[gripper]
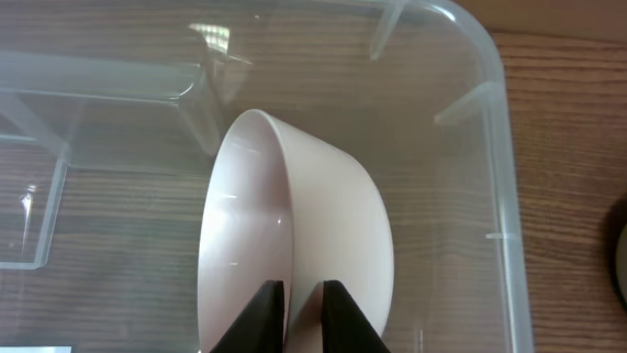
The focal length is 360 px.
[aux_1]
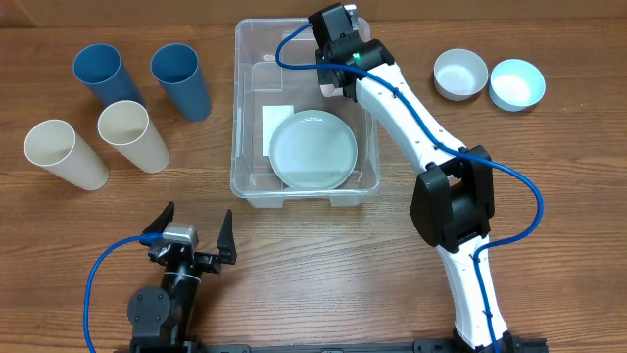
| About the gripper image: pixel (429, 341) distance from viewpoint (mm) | 220 |
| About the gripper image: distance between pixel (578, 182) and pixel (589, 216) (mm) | 24 |
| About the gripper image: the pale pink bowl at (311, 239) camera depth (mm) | 100 |
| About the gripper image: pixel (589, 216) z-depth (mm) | 255 |
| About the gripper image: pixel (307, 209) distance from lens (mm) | 103 |
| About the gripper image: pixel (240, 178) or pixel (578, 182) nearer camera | pixel (240, 178) |
